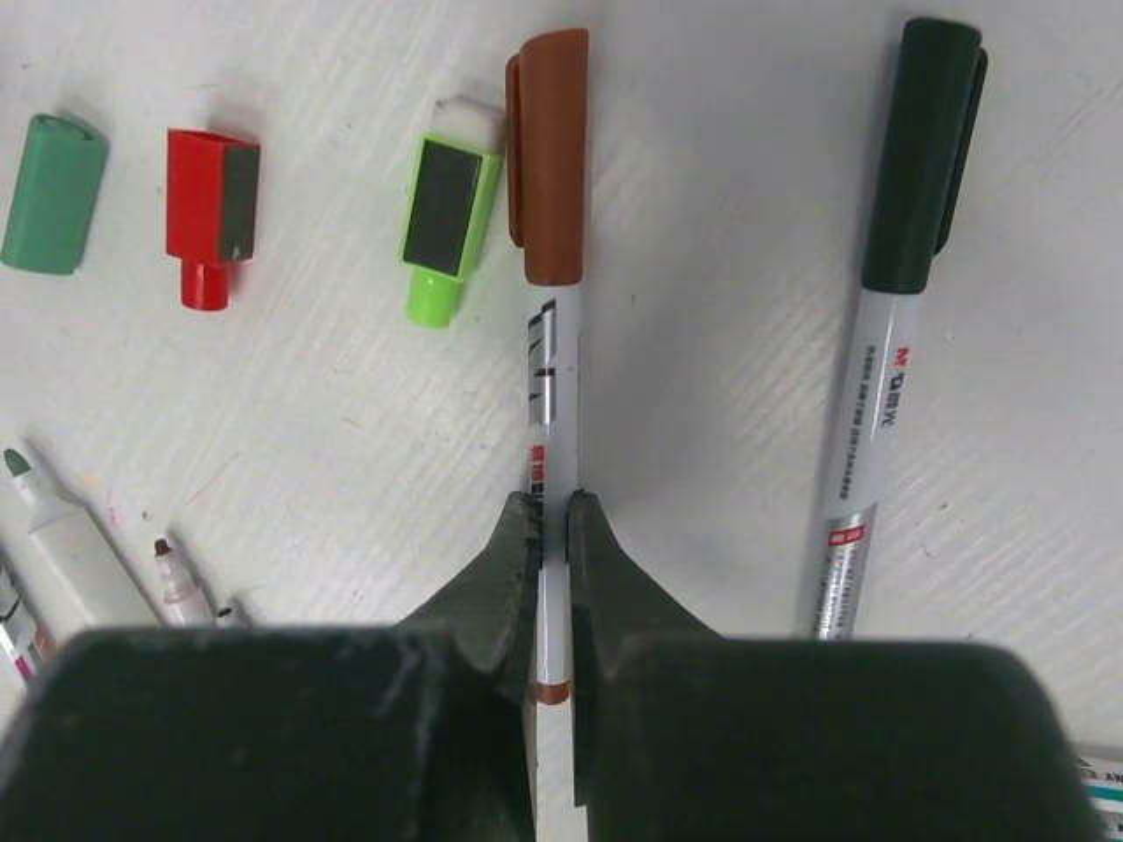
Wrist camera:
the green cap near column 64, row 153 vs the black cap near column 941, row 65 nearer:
The black cap.
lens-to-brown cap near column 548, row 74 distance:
114 millimetres.
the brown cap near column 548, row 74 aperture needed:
14 millimetres.
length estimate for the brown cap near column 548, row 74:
41 millimetres.
